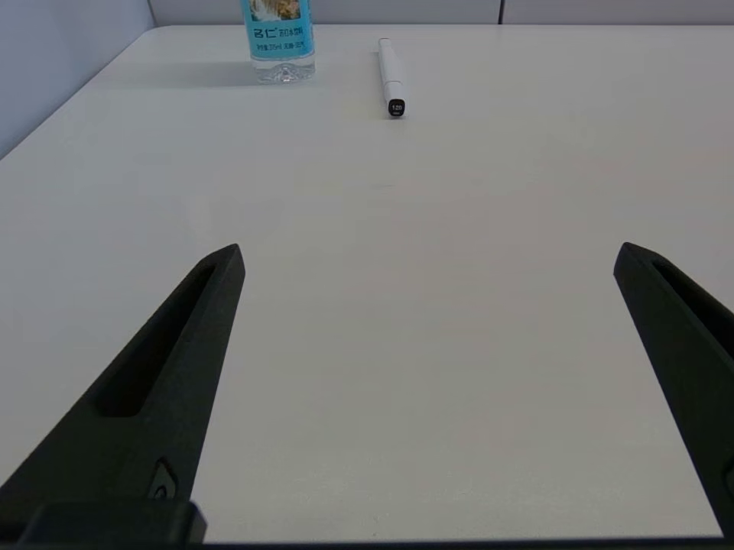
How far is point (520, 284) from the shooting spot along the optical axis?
248 mm

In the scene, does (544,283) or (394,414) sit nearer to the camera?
(394,414)

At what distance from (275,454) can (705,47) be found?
23.28 inches

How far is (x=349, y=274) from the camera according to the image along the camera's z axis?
0.260 metres

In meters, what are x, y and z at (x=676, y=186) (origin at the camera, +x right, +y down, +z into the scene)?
(0.202, -0.058, 0.309)

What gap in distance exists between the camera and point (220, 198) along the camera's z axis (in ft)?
1.049

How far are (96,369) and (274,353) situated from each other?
0.254ft

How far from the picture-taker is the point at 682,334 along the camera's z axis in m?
0.089

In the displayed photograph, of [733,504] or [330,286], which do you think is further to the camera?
[330,286]

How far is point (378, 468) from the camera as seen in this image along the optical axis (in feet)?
0.590

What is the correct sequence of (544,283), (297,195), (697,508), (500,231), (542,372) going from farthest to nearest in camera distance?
(297,195) → (500,231) → (544,283) → (542,372) → (697,508)

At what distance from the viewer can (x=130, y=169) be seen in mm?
353

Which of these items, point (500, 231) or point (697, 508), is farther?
point (500, 231)

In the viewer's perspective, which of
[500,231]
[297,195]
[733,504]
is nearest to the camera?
[733,504]

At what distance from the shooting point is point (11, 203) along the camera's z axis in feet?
1.073

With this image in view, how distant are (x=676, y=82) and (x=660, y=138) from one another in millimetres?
125

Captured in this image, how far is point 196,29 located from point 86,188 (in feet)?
1.127

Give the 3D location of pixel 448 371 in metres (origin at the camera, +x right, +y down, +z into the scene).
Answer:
(0.035, 0.042, 0.210)

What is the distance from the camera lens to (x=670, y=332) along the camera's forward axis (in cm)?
9.3

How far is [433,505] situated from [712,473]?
10.6 centimetres

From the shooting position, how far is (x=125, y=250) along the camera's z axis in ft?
0.934

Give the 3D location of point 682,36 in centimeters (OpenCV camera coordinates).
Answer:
(35.6, -27.0, 53.2)

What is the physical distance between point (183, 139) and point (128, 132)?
4.8 centimetres
